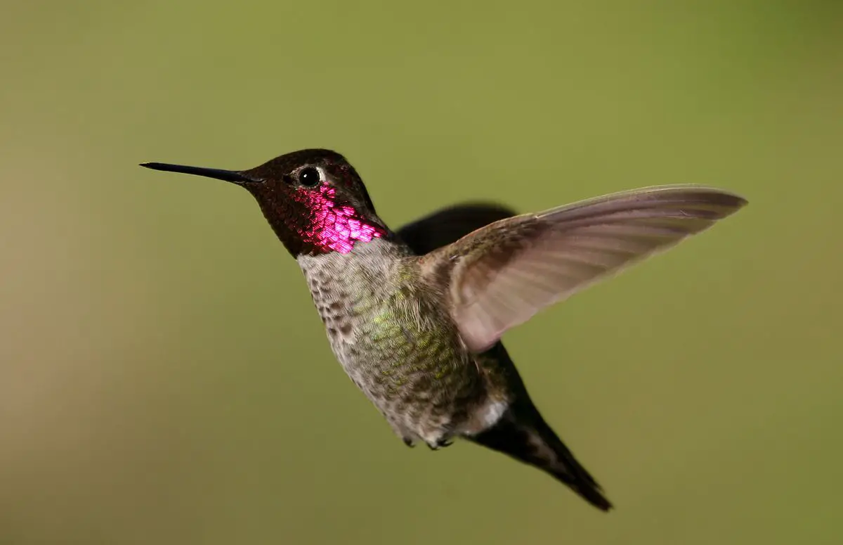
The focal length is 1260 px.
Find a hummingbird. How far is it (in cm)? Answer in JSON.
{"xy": [456, 292], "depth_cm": 21.0}
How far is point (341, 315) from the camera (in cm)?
20.3
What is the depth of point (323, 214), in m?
0.201
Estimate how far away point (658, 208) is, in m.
0.186
